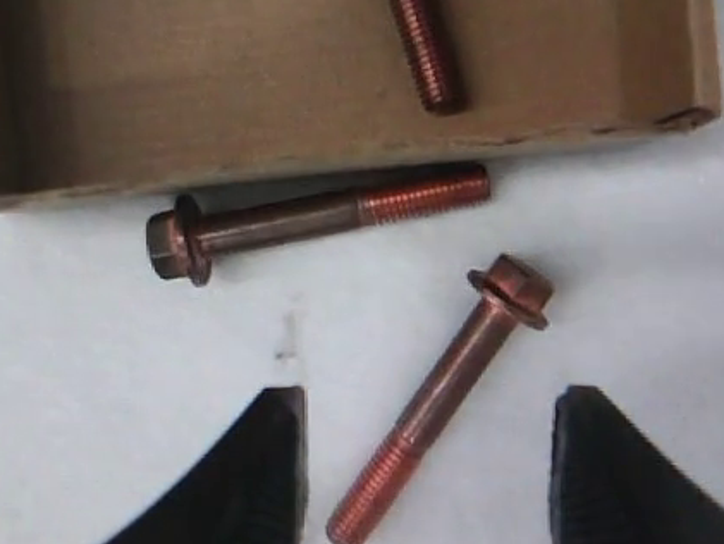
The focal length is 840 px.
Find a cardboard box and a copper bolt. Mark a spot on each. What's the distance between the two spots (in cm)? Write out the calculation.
Cardboard box: at (105, 18), depth ~ 20.0 cm
Copper bolt: at (515, 291), depth ~ 18.5 cm
Difference across the image ~ 11.5 cm
Depth difference = 20.0 - 18.5 = 1.5 cm
Straight-line distance = sqrt(difference across the image**2 + depth difference**2) = sqrt(11.5**2 + 1.5**2) = 11.6 cm
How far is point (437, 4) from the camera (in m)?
0.197
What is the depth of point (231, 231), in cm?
18.7
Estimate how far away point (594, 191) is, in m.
0.198
